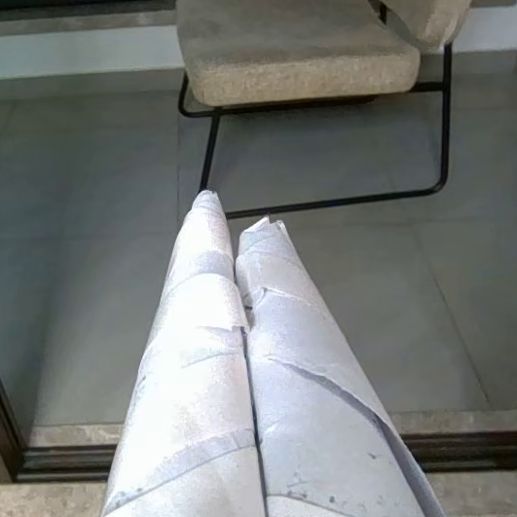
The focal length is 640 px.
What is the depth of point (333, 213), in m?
1.669
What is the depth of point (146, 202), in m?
1.751
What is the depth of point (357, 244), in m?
1.580
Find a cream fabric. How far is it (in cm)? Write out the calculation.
Position in the image: (287, 41)
Edges: (180, 48), (392, 31)
Span in pixels = sqrt((392 - 180)^2 + (48 - 31)^2) = 213 px
Real span: about 52.1 cm
Depth = focal length * real span / span in pixels = 640 * 52.1 / 213 = 156.5 cm
